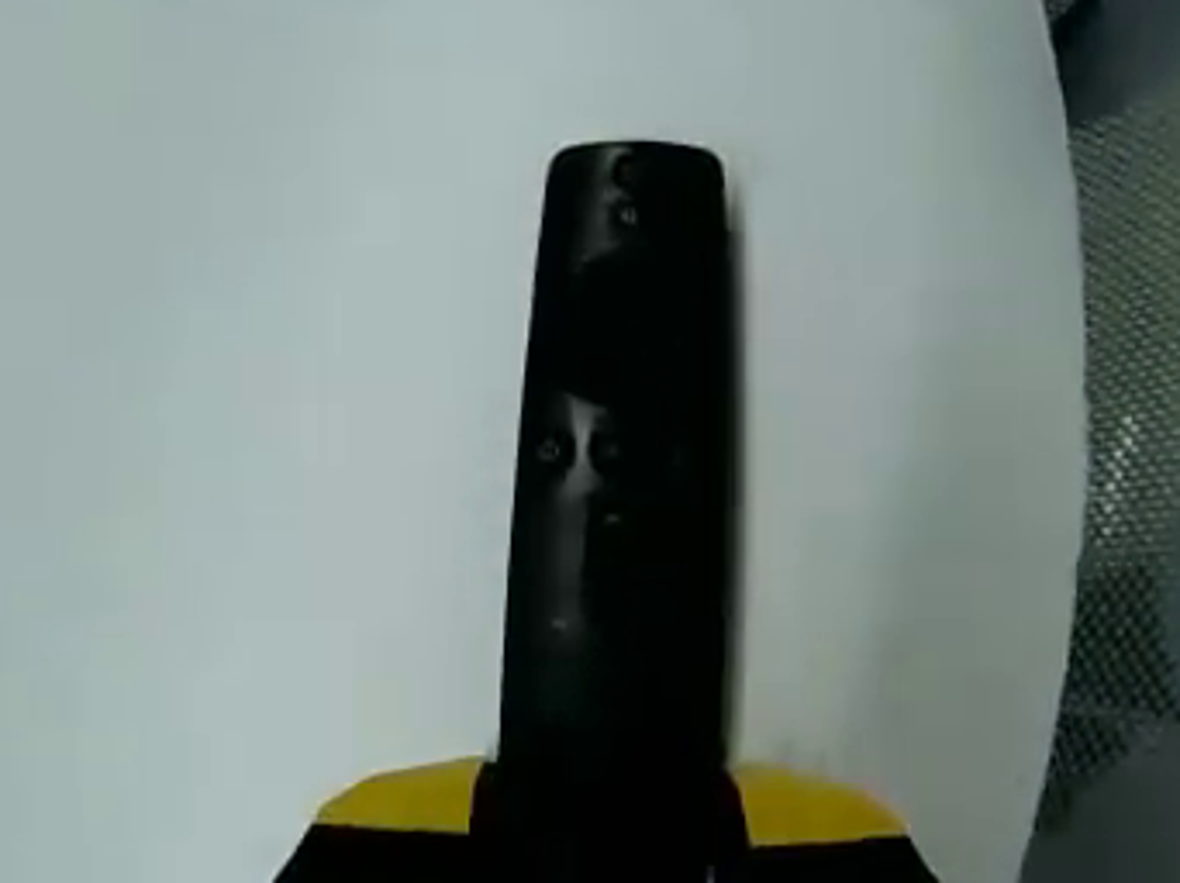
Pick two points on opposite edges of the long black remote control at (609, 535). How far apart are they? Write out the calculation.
Physical size ~ 3.7 cm
Opposite edges: (512, 532), (732, 541)
Size in the image = sqrt((732 - 512)**2 + (541 - 532)**2) = 220 px
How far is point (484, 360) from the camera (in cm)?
15.0
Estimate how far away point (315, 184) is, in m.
0.166
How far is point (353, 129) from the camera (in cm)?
17.1
